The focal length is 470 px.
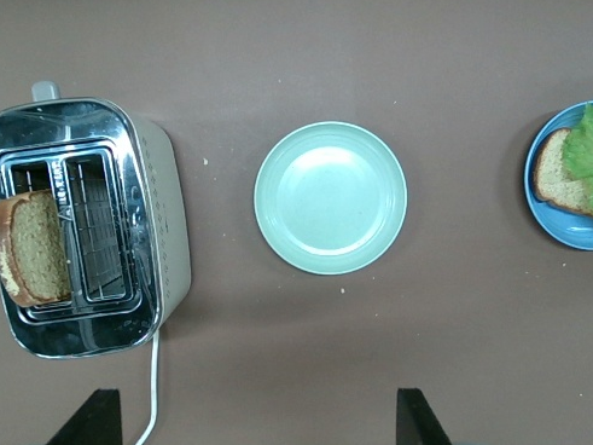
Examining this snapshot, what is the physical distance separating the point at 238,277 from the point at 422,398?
0.509 metres

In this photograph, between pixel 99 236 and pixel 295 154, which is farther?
pixel 295 154

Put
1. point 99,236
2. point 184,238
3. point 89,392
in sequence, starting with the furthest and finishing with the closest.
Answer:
1. point 89,392
2. point 184,238
3. point 99,236

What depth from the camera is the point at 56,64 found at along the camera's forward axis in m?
0.600

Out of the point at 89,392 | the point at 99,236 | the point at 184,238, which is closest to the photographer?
the point at 99,236

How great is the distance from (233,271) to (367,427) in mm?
292

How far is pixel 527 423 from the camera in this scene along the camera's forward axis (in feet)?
2.200

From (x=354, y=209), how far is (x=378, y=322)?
0.525 ft

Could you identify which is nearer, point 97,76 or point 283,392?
point 97,76

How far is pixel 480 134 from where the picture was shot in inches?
24.89

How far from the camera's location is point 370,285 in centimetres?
64.3

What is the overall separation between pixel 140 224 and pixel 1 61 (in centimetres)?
35.2

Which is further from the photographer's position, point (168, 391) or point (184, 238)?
point (168, 391)

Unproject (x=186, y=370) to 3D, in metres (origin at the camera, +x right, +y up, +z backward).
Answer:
(-0.152, -0.204, -0.642)

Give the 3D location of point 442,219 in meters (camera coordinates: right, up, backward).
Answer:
(0.199, 0.004, -0.639)

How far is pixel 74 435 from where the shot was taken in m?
0.119

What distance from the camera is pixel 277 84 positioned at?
614 millimetres

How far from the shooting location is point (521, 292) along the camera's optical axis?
2.143 ft

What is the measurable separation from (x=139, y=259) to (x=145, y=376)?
269 mm

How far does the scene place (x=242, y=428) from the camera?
652mm

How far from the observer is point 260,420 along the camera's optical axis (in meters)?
0.652

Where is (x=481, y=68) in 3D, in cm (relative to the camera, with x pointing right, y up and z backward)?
(24.7, 20.6, -62.5)

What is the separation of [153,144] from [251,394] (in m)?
0.366
